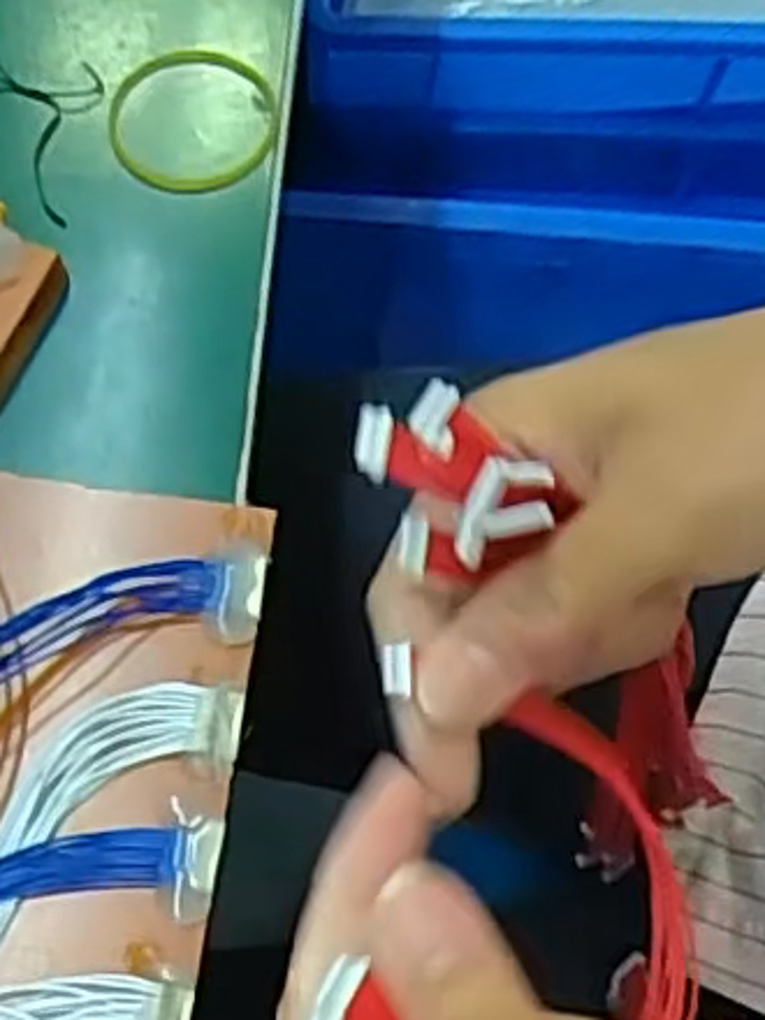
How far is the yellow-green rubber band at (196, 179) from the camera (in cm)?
34.5
